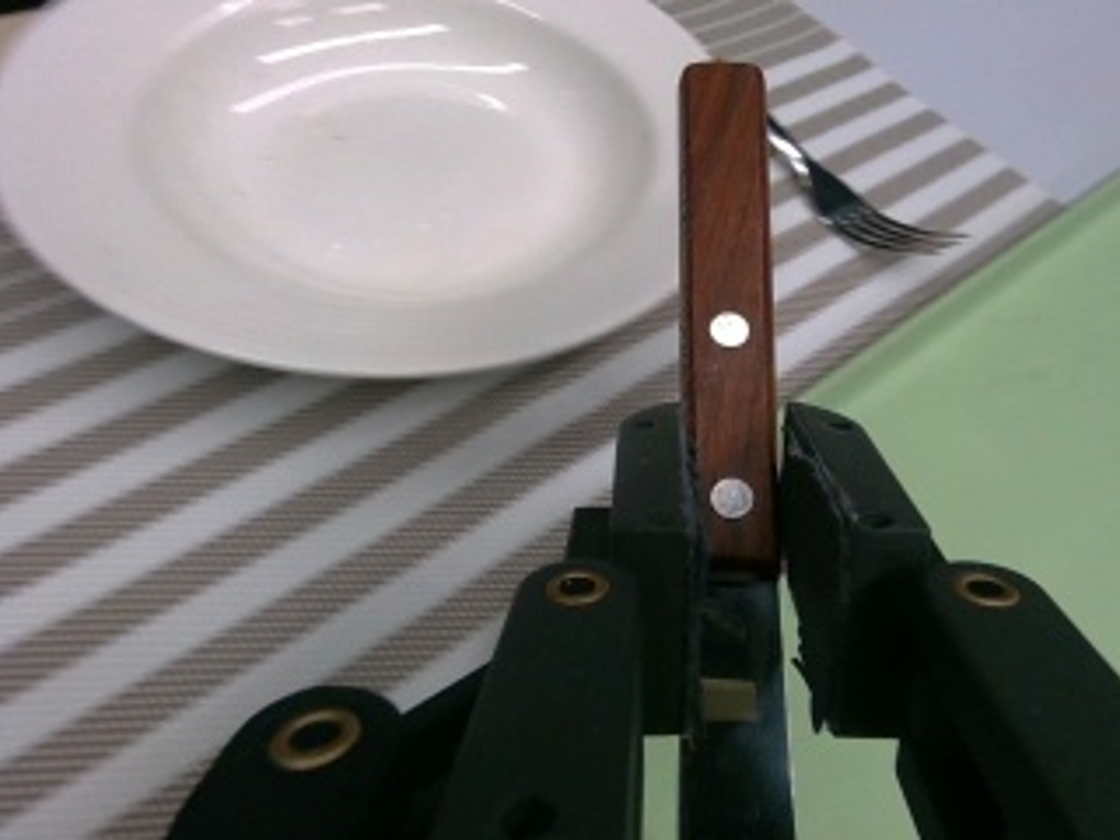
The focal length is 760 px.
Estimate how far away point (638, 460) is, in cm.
9.0
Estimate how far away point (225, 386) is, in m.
0.202
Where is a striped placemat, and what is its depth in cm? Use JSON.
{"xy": [229, 533], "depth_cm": 18.1}
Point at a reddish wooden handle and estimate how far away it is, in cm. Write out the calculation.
Location: (726, 365)
Edges: (685, 321), (773, 319)
Span in pixels = sqrt((773 - 685)^2 + (321 - 319)^2) = 88 px
Real span: about 1.2 cm
Depth = focal length * real span / span in pixels = 760 * 1.2 / 88 = 10.4 cm
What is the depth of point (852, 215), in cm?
28.9
